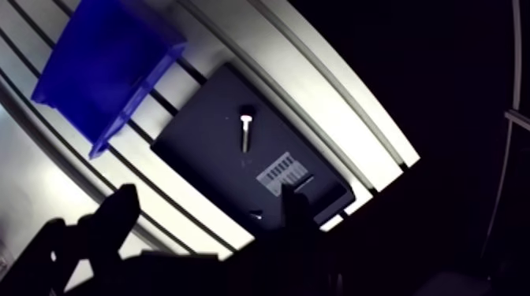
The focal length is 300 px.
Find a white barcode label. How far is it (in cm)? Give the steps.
Location: (285, 171)
Edge pixels: (267, 187), (297, 161)
Size in the image = √((297 − 267)² + (187 − 161)²) = 40 px
Actual size ≈ 4.8 cm
Distance = focal length × actual size ÷ size in the image = 300 × 4.8 ÷ 40 = 36.0 cm
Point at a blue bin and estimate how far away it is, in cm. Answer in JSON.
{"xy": [118, 47], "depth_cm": 30.0}
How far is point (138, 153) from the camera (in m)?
0.36
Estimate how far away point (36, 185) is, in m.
0.37
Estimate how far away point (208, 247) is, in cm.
41.3
